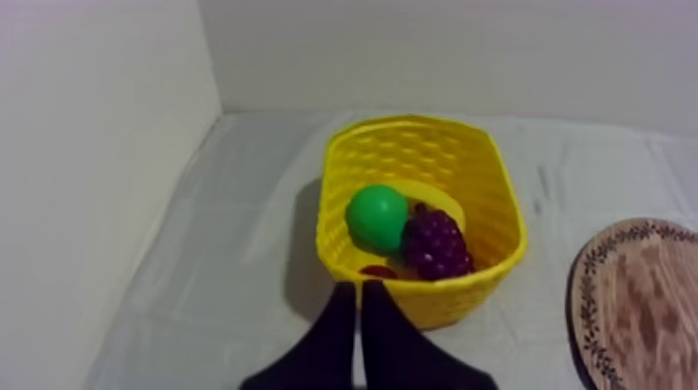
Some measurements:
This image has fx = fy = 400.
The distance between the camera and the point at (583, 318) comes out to 36.9 centimetres.
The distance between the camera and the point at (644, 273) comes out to 39.5 centimetres.
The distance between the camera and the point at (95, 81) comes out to 38.0 centimetres.
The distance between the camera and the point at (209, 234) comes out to 50.8 centimetres.
